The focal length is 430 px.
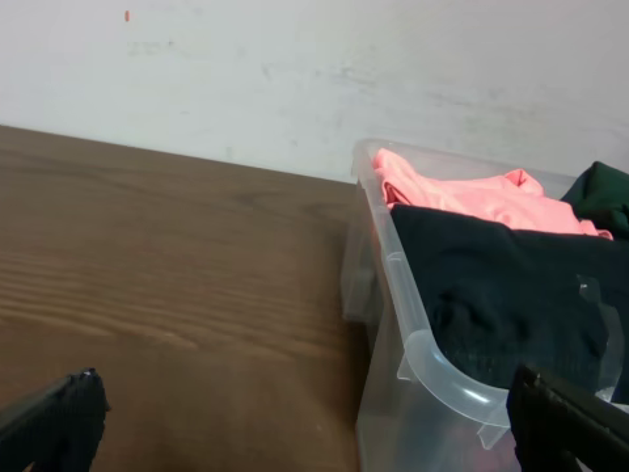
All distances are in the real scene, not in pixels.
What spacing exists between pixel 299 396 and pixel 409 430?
0.110 m

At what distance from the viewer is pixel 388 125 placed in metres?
0.593

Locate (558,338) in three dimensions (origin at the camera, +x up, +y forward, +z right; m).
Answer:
(-0.049, 0.204, 0.115)

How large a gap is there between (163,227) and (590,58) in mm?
576

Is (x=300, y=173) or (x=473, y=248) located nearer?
(x=473, y=248)

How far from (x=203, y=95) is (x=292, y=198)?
182mm

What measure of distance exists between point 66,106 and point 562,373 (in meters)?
0.620

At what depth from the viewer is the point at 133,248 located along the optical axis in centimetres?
39.9

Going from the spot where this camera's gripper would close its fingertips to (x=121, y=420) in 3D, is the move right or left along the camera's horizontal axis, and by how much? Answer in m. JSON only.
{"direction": "left", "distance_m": 0.114}

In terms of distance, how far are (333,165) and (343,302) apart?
28.3 cm

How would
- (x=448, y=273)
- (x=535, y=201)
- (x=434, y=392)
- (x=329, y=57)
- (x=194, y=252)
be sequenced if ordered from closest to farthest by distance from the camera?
(x=434, y=392) → (x=448, y=273) → (x=535, y=201) → (x=194, y=252) → (x=329, y=57)

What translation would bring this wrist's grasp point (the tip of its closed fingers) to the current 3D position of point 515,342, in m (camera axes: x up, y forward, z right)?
(-0.015, 0.102, 0.097)

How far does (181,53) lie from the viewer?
53.0 centimetres

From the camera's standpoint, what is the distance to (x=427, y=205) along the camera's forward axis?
0.292m

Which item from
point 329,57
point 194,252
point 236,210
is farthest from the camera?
point 329,57

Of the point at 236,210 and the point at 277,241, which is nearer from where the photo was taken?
the point at 277,241

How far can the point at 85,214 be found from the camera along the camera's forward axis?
0.432m

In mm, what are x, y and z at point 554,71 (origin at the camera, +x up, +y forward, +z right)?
(216, 569, 316)

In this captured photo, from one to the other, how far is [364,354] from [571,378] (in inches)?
6.80

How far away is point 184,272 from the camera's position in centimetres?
38.5

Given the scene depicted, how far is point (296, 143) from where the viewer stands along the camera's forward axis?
1.964 feet

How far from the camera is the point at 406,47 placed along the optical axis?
1.780ft

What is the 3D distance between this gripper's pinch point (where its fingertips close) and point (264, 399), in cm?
21.3

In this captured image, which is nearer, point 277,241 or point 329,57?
point 277,241

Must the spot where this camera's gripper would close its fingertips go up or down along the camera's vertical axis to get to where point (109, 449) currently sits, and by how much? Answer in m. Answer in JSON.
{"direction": "down", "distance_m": 0.089}

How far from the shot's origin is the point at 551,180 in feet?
1.291

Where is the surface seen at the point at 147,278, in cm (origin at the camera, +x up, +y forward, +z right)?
(-3.8, 36.8, -14.7)
